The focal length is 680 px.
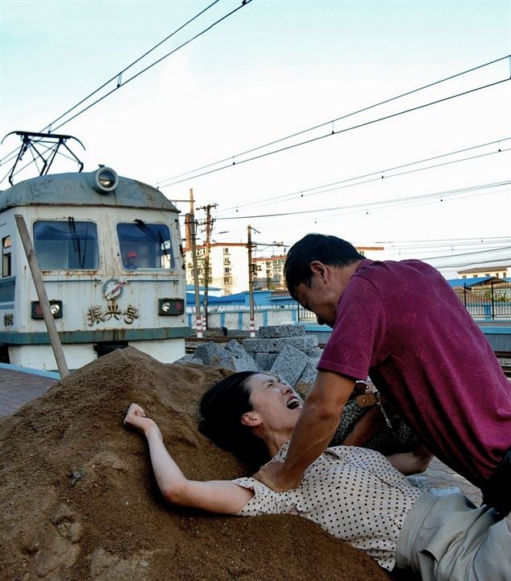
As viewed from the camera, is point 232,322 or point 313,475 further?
point 232,322

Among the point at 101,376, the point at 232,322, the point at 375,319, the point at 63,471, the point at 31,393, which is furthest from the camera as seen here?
the point at 232,322

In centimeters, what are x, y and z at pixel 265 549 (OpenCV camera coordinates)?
(3, 88, 231)

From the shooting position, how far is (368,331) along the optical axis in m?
2.09

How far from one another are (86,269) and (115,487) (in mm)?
7558

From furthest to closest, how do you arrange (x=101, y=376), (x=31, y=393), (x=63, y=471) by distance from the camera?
(x=31, y=393), (x=101, y=376), (x=63, y=471)

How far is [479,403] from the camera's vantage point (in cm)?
218

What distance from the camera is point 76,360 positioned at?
9.38 metres

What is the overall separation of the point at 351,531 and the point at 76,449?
1.09 m

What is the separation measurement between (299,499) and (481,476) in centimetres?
67

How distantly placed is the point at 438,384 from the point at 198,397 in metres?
1.76

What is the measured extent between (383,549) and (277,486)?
1.40ft

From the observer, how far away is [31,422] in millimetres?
2988

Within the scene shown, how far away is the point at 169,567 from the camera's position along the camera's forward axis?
2148mm

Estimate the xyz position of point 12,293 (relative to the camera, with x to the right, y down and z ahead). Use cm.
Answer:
(-343, 4, 962)

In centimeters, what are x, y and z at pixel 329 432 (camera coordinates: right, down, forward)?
(23, 45, 215)

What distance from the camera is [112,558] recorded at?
7.11ft

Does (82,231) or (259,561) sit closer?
(259,561)

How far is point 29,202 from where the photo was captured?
30.8 ft

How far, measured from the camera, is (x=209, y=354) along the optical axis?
870 cm

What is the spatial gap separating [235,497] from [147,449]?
469 millimetres

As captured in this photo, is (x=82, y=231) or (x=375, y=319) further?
(x=82, y=231)

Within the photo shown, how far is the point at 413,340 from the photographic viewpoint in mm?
2166
